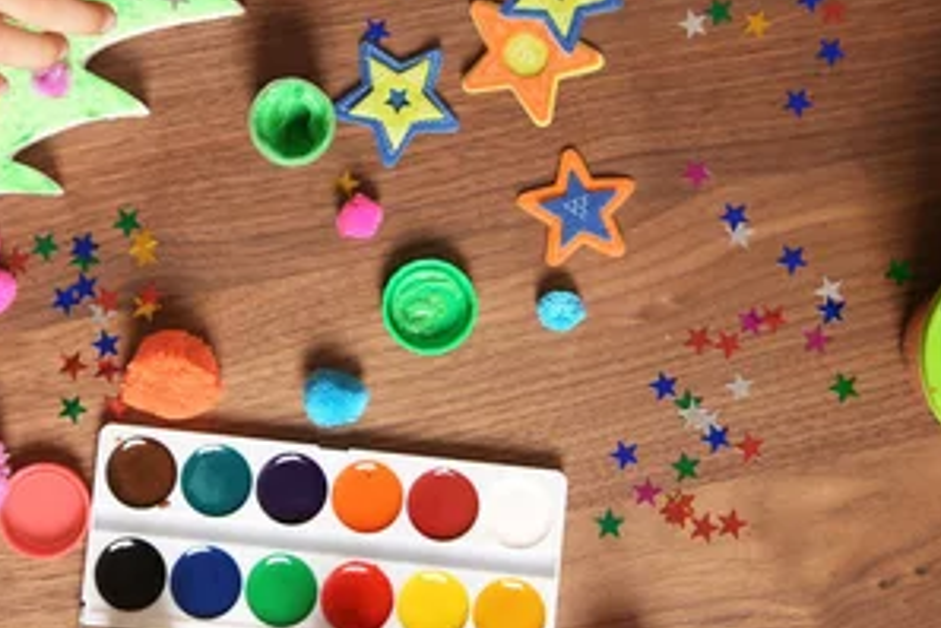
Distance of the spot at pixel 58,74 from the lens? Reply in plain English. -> Looks like 714 mm.
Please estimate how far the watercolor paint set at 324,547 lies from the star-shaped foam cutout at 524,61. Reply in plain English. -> Approximately 185 mm.
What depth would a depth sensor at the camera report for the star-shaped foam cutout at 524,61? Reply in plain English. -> Somewhere near 715 mm.
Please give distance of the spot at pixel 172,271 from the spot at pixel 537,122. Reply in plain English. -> I'd say 140 mm.
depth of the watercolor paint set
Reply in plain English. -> Roughly 707 mm.
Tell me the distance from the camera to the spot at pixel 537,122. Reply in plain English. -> About 714 mm.
